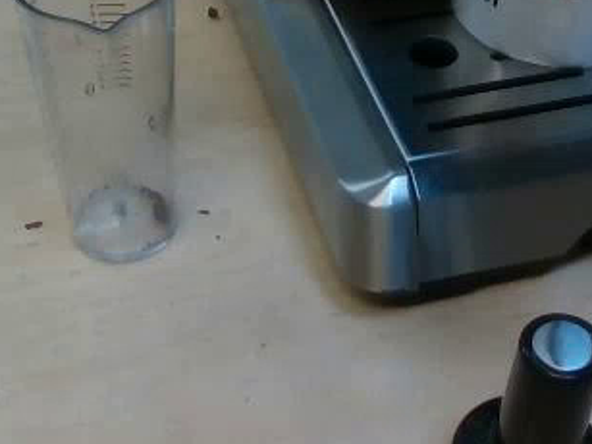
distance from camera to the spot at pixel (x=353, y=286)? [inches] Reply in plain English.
The camera is separated from the spot at pixel (x=353, y=286) by 17.0 in.
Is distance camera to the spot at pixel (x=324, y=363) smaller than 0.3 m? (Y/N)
N
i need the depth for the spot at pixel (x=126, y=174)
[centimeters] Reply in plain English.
The spot at pixel (x=126, y=174) sits 40.9 cm from the camera.
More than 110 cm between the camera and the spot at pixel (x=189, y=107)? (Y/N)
N
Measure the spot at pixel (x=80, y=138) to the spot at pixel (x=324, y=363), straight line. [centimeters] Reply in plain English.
The direct distance between the spot at pixel (x=80, y=138) and the spot at pixel (x=324, y=363) works out to 11.4 cm.
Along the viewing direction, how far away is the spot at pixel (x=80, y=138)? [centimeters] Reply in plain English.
Along the camera's viewing axis, the spot at pixel (x=80, y=138) is 39.2 cm out.
